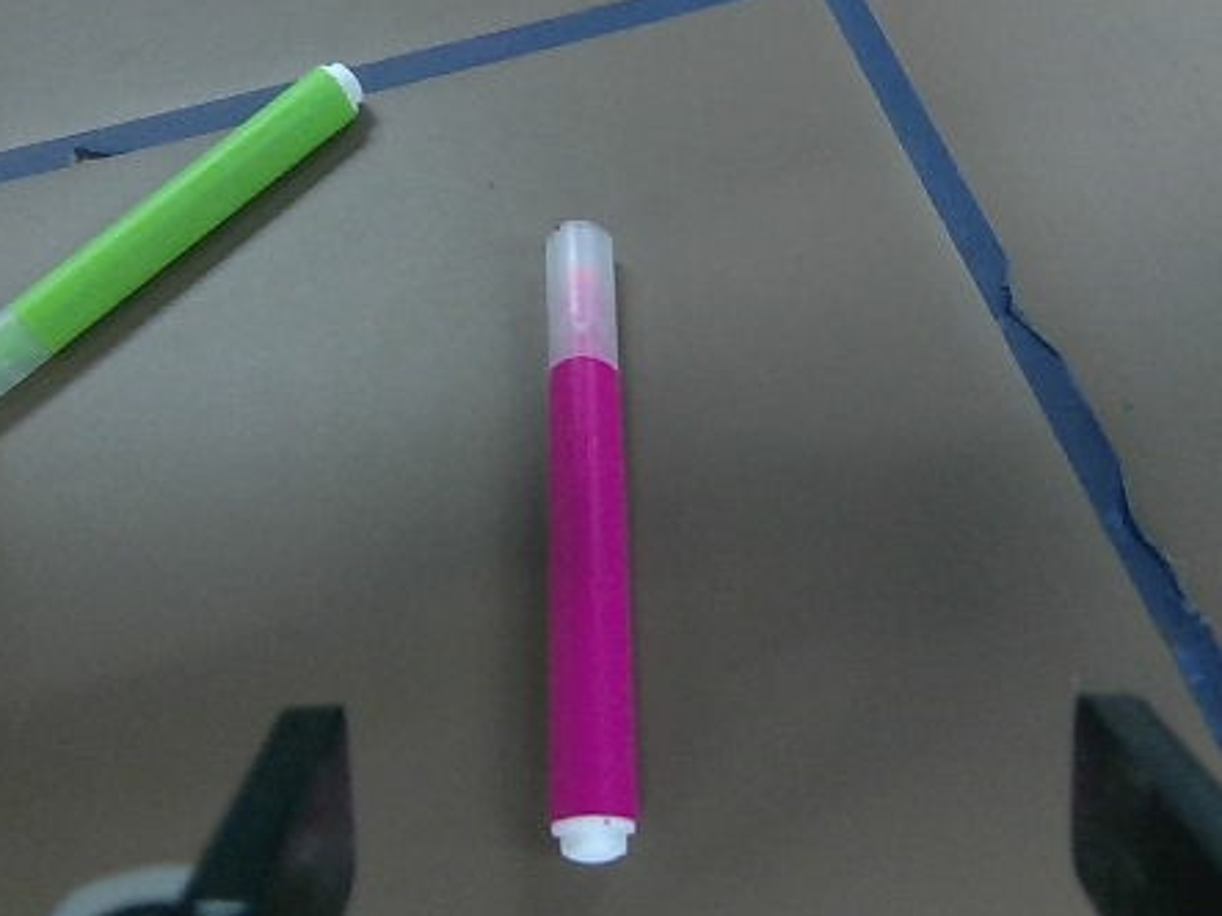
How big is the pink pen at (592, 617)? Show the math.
Physical size ≈ 13.4 cm
Endpoints: (591, 224), (594, 862)
Size in the image = √((594 − 591)² + (862 − 224)²) = 638 px
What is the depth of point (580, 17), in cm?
34.3
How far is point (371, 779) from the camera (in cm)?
24.4
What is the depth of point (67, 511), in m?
0.276
